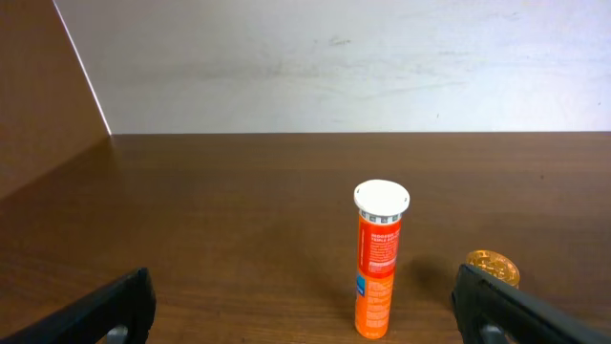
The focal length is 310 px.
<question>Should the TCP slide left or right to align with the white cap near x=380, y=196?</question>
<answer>right</answer>
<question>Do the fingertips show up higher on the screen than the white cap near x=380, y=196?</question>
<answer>no</answer>
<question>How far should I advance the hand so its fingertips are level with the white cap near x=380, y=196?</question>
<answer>9.2 centimetres</answer>
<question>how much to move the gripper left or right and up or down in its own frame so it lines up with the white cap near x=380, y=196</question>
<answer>4.5 centimetres right / 2.4 centimetres down</answer>
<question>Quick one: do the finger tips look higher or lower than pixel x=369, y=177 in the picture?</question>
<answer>lower</answer>
